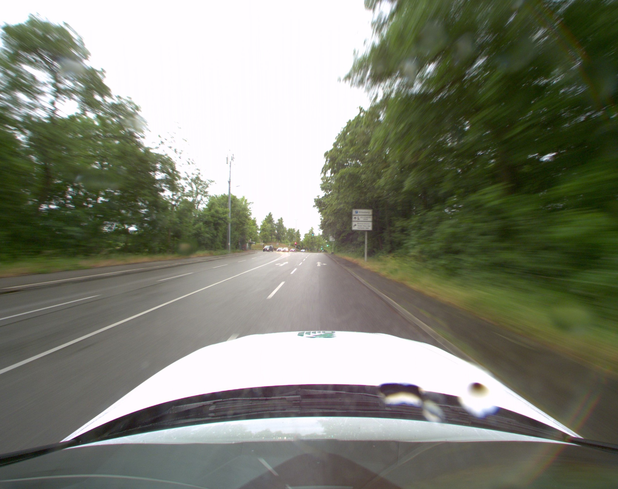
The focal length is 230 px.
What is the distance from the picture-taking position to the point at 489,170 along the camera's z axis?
5906 millimetres

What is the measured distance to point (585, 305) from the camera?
3778 mm

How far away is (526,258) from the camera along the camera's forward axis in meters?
5.21

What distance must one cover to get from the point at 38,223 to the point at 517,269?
2225cm

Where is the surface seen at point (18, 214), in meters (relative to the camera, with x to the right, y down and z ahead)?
(-16.03, -1.54, 12.58)

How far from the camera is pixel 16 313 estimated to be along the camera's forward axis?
5.40 metres

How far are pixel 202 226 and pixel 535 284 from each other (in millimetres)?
33995

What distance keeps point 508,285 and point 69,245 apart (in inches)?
880

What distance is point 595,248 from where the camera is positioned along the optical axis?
11.3 ft

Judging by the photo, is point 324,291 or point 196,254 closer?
point 324,291

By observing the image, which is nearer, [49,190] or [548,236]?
[548,236]

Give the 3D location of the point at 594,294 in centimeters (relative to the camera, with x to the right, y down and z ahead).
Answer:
(474, 85, 390)

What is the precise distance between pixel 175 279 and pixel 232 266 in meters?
6.82

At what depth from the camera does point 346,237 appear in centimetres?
3786

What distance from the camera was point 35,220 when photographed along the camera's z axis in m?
13.6

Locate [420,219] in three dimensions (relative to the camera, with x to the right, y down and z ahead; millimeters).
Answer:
(5334, -1160, 11461)

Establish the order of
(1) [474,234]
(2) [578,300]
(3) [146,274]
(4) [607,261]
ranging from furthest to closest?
(3) [146,274], (1) [474,234], (2) [578,300], (4) [607,261]

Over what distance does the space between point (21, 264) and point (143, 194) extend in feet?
37.0

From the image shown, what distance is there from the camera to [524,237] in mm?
4968

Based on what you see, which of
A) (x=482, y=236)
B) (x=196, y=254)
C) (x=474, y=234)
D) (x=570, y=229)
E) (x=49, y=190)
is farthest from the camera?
(x=196, y=254)

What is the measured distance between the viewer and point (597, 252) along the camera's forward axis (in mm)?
3747

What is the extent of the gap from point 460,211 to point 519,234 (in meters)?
1.62

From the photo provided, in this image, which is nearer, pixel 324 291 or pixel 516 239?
pixel 516 239
